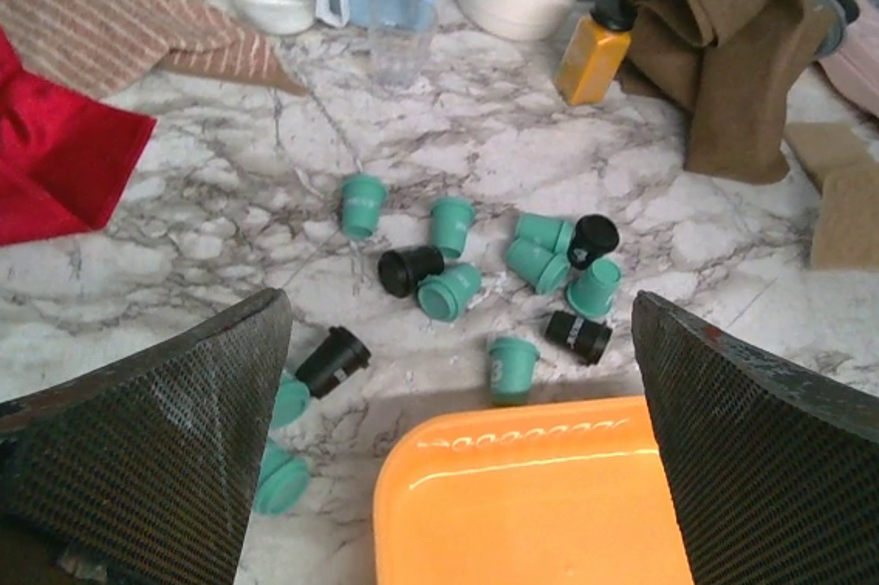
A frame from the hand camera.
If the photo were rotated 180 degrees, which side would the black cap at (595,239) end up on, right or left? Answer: left
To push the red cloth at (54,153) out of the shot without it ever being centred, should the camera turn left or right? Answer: right
